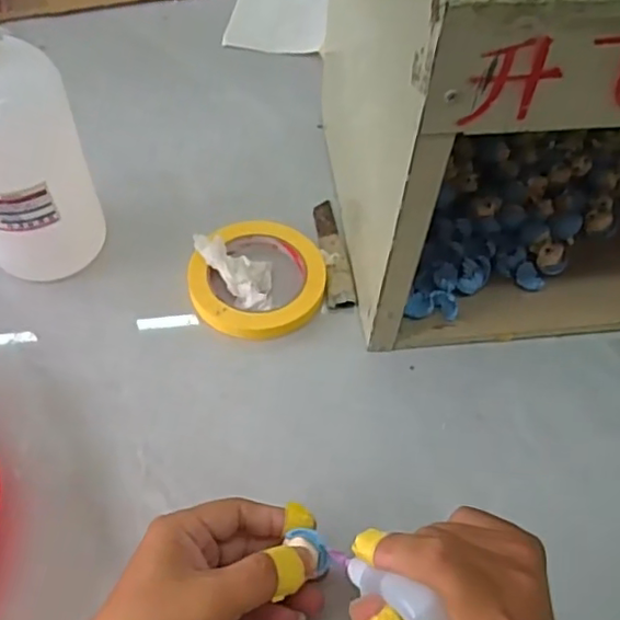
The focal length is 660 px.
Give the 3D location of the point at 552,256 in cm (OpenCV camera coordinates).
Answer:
(19.5, -4.3, 52.7)

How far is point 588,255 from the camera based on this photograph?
21.41 inches

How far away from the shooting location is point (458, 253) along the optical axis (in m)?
0.517

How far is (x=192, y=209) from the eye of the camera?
1.873ft

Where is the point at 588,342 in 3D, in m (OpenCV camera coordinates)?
(0.216, 0.025, 0.511)

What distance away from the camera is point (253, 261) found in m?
0.531

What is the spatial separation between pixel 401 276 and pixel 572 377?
16.8cm

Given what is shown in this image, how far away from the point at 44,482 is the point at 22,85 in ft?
0.835

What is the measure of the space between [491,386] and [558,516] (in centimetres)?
10.1

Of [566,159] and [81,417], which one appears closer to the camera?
[81,417]

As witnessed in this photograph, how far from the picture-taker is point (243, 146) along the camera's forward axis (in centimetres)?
61.8

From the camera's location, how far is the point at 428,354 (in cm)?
50.2

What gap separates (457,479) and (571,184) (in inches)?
11.52

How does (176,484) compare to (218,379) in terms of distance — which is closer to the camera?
(176,484)

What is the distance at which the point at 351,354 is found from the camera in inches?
19.80

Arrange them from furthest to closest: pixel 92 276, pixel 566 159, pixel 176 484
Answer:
pixel 566 159 > pixel 92 276 > pixel 176 484

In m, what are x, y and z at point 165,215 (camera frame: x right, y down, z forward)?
(-0.124, -0.082, 0.566)

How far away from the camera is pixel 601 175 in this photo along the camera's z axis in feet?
1.917

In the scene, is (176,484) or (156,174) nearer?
(176,484)

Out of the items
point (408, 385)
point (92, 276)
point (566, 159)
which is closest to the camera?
point (408, 385)

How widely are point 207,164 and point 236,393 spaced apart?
0.759 ft

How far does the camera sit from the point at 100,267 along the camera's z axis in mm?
542

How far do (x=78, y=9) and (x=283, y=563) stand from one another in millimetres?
670
